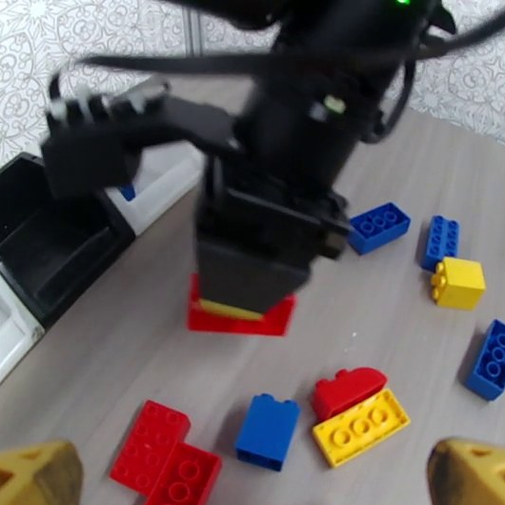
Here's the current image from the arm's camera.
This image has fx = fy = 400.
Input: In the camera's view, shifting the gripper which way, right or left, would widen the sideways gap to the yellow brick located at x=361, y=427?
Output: Left
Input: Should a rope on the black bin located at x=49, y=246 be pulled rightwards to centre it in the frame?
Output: Yes
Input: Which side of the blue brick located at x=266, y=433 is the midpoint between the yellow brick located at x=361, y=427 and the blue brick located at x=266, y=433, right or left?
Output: Right
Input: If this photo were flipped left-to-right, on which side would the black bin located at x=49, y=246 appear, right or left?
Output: Right
